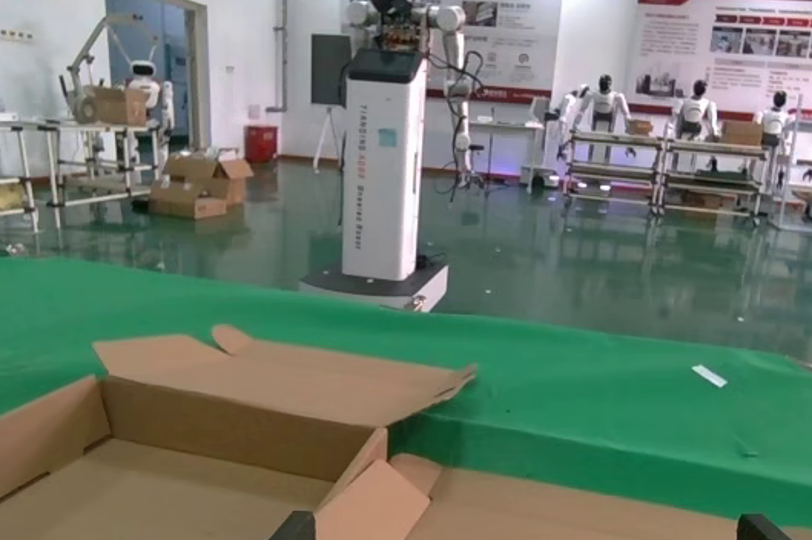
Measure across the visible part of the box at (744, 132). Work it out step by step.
Real span ≈ 33.8 cm
Opposite edges: (724, 130), (762, 135)
Span in the image = √((762 - 724)² + (135 - 130)²) = 38 px
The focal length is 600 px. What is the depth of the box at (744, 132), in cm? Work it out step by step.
Depth = focal length × real span / span in the image = 600 × 33.8 / 38 = 533.7 cm
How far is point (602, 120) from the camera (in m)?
5.869
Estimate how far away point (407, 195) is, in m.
2.552
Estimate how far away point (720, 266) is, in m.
4.155
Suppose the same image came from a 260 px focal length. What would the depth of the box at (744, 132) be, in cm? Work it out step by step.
Depth = focal length × real span / span in the image = 260 × 33.8 / 38 = 231.3 cm
